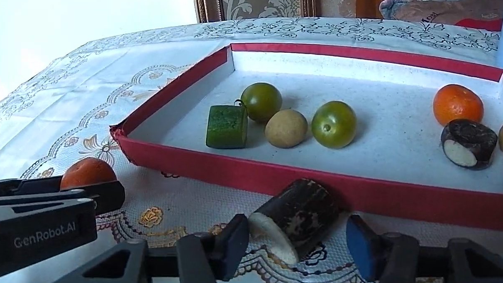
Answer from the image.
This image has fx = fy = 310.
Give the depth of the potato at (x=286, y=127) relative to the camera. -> 0.221 m
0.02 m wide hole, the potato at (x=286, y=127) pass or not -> No
